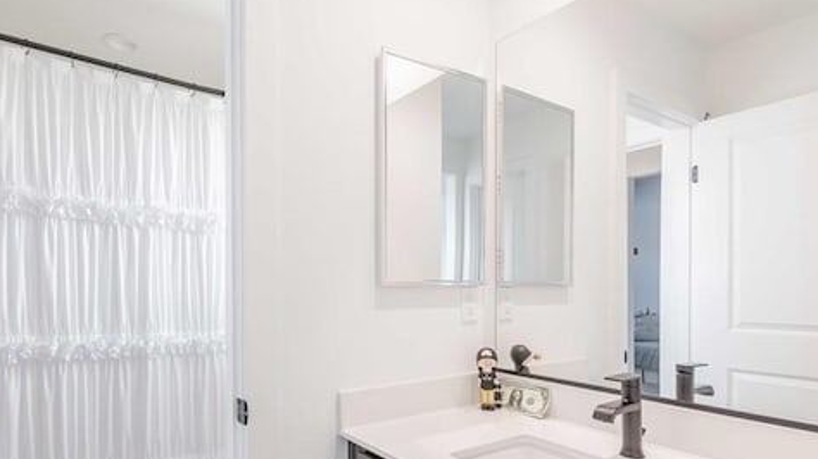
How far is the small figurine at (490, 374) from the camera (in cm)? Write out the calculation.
Edge pixels: (485, 346), (491, 410)
True span ≈ 19.9 cm
Apparent span = √((491 − 485)² + (410 − 346)²) = 64 px
Focal length ≈ 470 px
Depth = focal length × true span / apparent span = 470 × 19.9 / 64 = 146.1 cm
